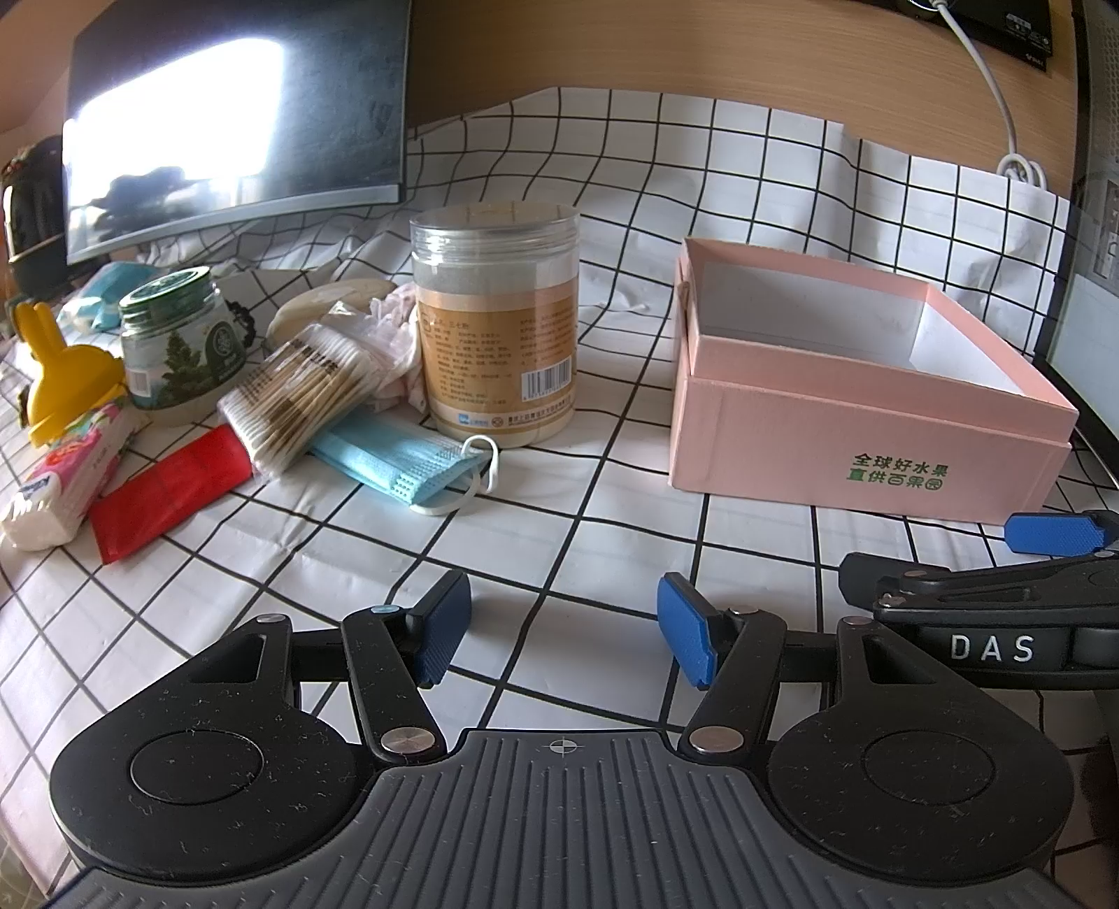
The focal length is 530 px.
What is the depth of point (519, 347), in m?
0.212
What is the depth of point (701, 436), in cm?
19.4
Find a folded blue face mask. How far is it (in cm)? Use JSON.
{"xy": [402, 461], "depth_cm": 21.2}
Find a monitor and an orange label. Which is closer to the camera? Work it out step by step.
Monitor: pixel (231, 118), depth ≈ 35.6 cm
Orange label: pixel (496, 328), depth ≈ 20.4 cm
Comparison: 20.4 < 35.6
Closer: orange label
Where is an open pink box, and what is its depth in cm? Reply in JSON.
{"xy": [868, 447], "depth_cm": 18.2}
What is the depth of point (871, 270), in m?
0.308
